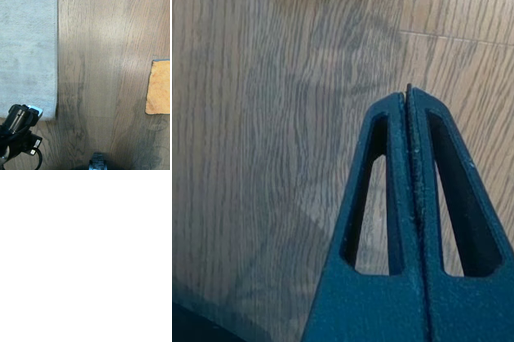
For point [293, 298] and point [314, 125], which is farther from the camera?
point [293, 298]
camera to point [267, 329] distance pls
approx. 0.570 metres
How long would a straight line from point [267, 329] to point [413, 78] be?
approx. 0.310 metres
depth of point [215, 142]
approx. 0.476 metres
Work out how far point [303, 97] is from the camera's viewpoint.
approx. 0.450 metres
